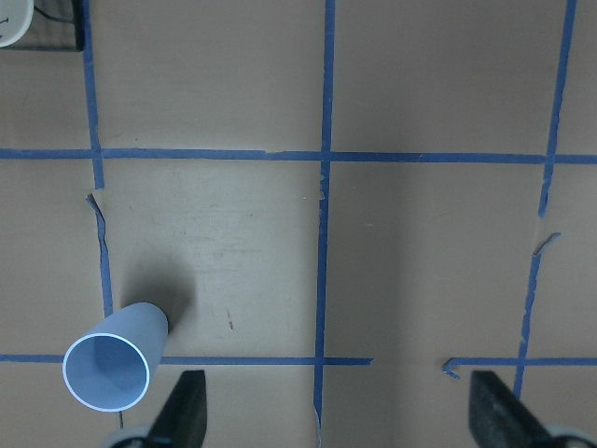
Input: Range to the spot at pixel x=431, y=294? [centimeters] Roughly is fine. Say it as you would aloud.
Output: forty-nine centimetres
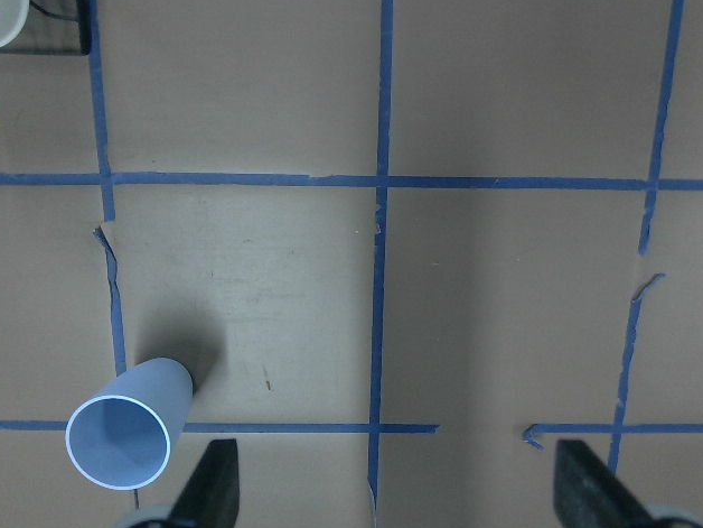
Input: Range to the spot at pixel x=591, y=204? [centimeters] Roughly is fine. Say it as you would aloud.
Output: forty-six centimetres
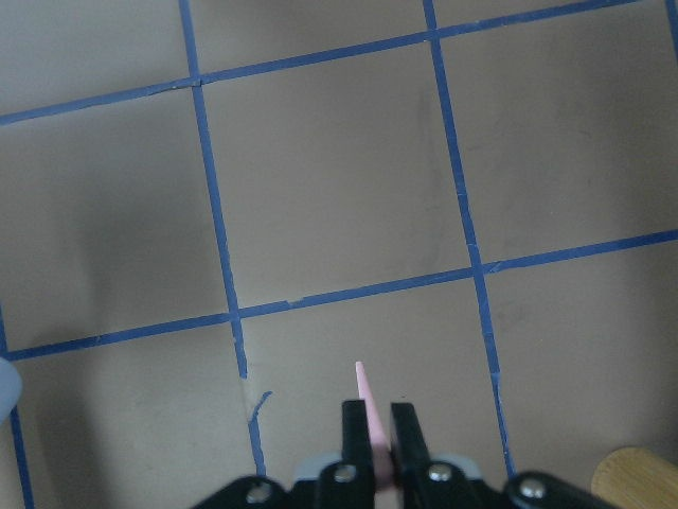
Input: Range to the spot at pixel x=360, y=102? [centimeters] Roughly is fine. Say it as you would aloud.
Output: forty-nine centimetres
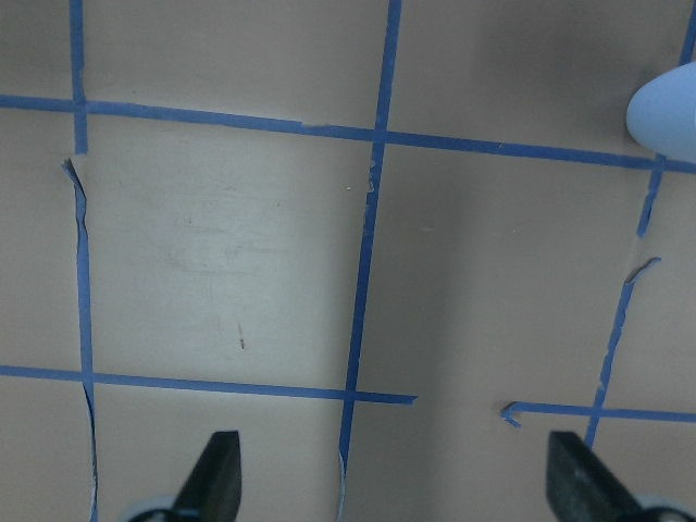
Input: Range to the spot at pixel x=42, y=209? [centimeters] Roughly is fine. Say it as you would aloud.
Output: forty-two centimetres
